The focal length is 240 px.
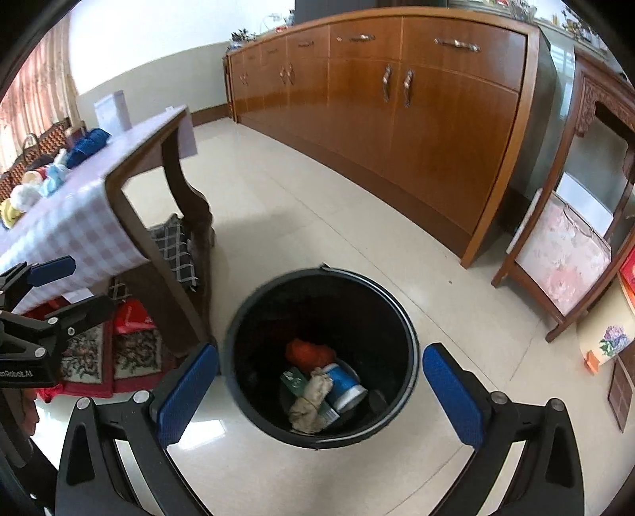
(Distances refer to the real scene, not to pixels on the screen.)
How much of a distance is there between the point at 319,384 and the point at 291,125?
4.328ft

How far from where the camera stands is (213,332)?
0.544 metres

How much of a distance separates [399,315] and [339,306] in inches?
4.23

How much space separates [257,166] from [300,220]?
1.856ft

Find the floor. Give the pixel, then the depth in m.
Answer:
[278,206], 0.888 m

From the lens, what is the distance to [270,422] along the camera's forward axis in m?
0.216

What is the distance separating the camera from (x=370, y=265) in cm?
68.5

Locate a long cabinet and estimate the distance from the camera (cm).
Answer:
(417, 119), 58.4 cm

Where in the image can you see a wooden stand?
(536, 295)

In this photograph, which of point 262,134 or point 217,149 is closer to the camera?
point 217,149

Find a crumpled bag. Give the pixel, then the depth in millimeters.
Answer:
(310, 353), 435 millimeters

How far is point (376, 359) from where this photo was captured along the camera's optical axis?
0.384m

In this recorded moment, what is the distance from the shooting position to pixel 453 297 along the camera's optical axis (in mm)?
605

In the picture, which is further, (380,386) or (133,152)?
(380,386)

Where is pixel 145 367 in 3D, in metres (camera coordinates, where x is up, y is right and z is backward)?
(-0.190, -0.355, -0.372)

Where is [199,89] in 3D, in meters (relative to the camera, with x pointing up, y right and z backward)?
(1.982, -1.299, -1.813)

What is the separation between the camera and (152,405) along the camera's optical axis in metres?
0.056

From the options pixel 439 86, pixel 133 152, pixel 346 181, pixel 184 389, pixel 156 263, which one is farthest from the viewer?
pixel 346 181

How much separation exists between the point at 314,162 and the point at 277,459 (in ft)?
4.043

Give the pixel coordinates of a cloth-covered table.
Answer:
(79, 226)

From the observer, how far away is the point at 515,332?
1.696 feet

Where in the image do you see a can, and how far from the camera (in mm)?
(345, 387), 403 mm

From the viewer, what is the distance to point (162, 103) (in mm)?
1688
